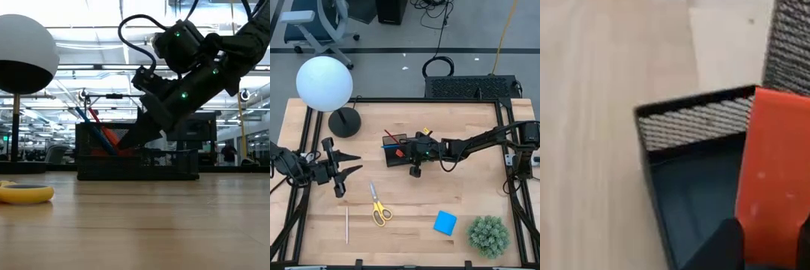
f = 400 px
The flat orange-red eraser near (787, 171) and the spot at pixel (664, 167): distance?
93 millimetres

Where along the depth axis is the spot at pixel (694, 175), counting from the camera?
178 millimetres

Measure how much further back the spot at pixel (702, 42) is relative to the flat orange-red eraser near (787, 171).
146 millimetres

